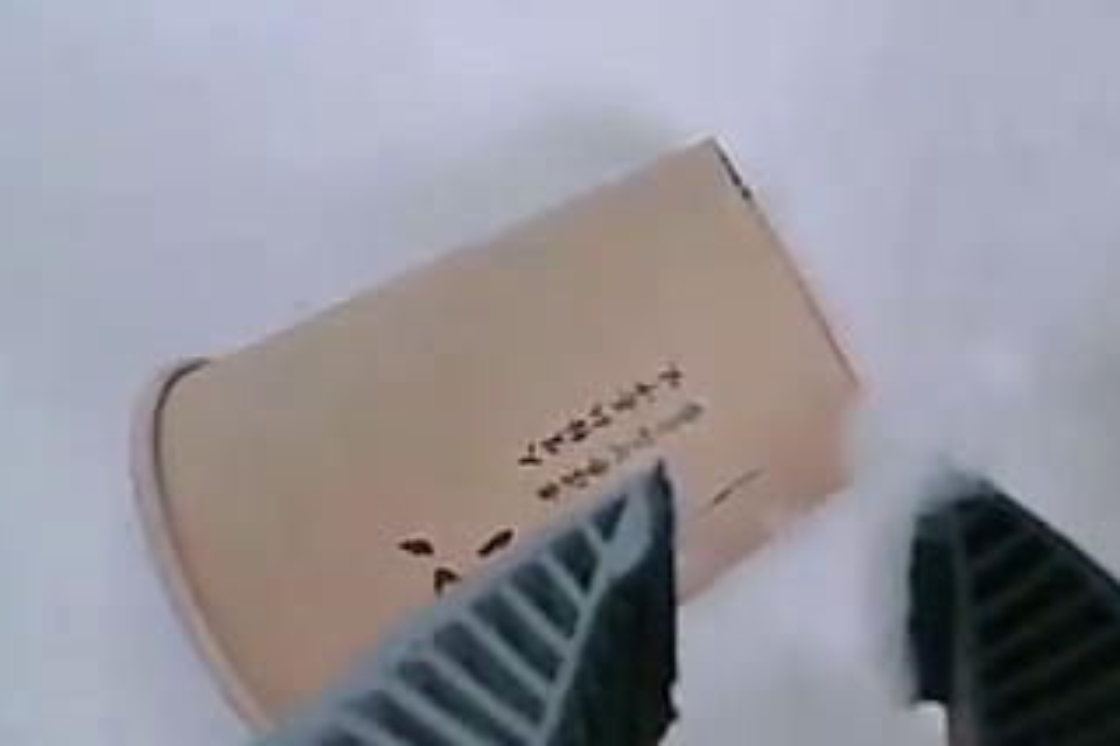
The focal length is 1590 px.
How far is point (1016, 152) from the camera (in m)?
0.24
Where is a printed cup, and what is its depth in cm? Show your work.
Location: (495, 432)
Opposite edges: (173, 592), (824, 315)
Span in pixels = sqrt((824 - 173)^2 + (592 - 315)^2) = 707 px
True span: about 8.4 cm
Depth = focal length * true span / span in pixels = 1590 * 8.4 / 707 = 18.9 cm
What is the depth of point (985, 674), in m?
0.11
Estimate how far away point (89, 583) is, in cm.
26.5
